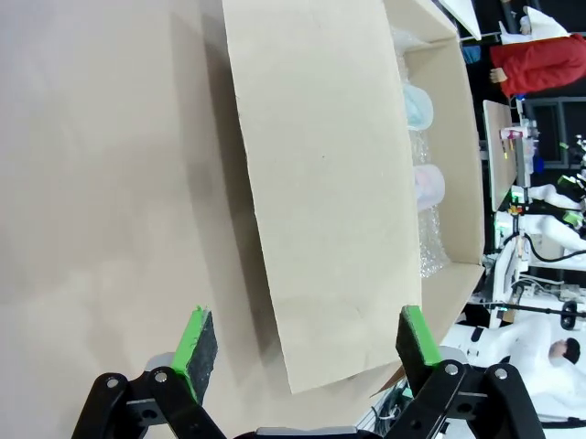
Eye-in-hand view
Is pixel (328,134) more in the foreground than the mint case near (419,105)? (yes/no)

Yes

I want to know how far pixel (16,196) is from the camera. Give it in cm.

14.1 cm

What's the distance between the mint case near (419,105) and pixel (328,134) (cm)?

27.6 cm

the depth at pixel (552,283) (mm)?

3569 mm

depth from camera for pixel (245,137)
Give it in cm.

21.7 cm

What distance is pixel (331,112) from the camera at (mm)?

227 mm

